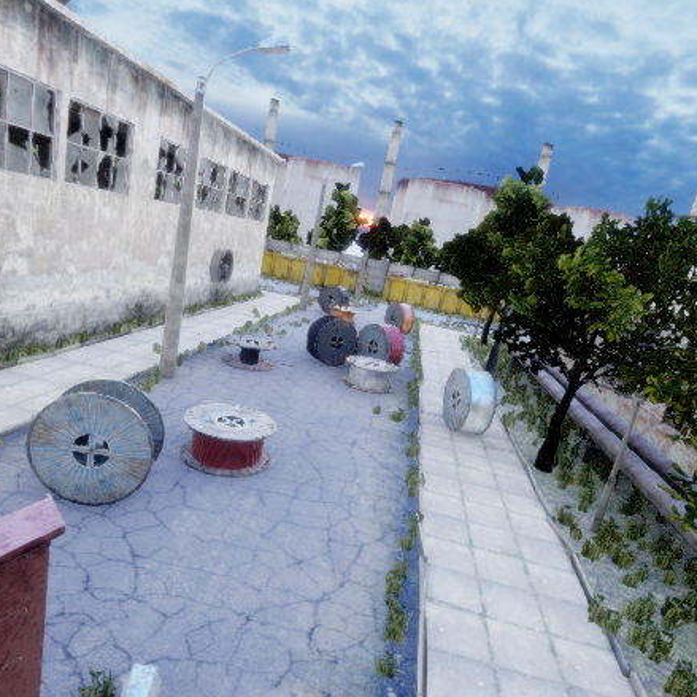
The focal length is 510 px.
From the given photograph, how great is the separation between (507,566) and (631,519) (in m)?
4.30

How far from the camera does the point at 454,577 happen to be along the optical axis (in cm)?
892

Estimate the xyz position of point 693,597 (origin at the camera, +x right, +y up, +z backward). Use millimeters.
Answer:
(6368, -4625, -9523)

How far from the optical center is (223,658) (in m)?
6.31

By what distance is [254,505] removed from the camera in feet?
32.5

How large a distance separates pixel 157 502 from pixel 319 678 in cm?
458

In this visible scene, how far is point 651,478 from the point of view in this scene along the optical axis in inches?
484

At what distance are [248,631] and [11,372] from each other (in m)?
11.4

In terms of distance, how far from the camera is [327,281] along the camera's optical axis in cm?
5234

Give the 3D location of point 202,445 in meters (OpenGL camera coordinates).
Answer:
(-3.20, -2.12, -10.96)

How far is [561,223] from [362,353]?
1041 cm

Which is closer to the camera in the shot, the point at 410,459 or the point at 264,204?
the point at 410,459

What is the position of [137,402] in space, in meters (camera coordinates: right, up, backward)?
(-3.94, -1.01, -9.34)

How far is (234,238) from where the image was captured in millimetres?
31955

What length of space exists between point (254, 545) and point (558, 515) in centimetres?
718

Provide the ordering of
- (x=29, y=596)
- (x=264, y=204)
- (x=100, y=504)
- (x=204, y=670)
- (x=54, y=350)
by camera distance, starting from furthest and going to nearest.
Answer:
(x=264, y=204) > (x=54, y=350) > (x=100, y=504) > (x=204, y=670) > (x=29, y=596)

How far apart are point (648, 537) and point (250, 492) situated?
931 cm

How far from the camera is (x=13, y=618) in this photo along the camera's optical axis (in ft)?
11.6

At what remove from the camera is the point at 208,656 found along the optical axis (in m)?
6.29

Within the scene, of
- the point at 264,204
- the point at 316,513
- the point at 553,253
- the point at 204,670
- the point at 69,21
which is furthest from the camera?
the point at 264,204

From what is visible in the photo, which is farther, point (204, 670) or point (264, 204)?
point (264, 204)

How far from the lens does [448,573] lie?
8964mm

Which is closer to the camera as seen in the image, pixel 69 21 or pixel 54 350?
pixel 69 21
